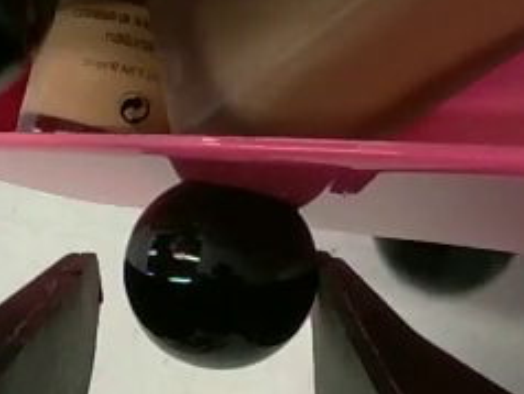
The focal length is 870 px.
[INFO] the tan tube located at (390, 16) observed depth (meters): 0.12
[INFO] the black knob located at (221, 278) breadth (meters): 0.03
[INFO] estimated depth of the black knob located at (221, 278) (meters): 0.13
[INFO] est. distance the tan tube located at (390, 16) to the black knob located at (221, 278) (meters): 0.04
